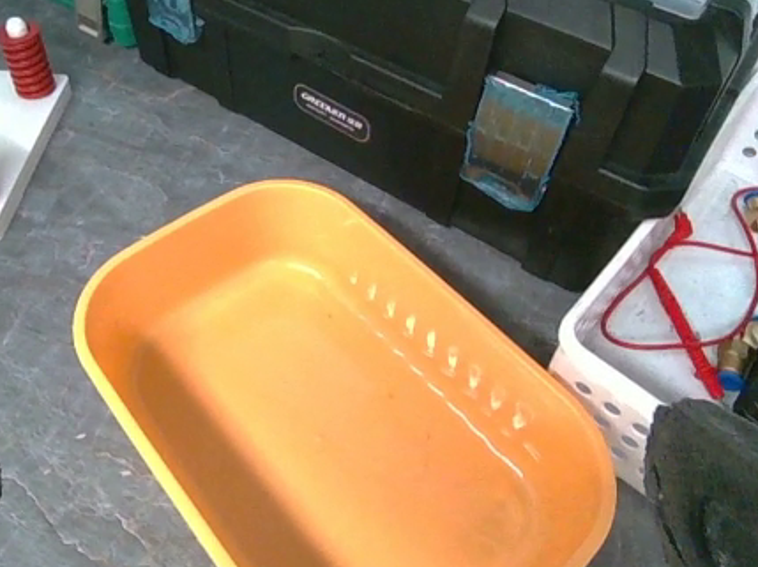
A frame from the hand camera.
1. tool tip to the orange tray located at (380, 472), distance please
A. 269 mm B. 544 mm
A. 269 mm
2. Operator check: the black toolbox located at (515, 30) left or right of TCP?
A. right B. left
A. right
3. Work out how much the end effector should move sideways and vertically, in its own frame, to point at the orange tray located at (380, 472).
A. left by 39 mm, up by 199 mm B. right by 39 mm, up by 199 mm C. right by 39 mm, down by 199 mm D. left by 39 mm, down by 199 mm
C. right by 39 mm, down by 199 mm
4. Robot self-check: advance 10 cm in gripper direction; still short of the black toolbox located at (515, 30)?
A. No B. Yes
B. Yes
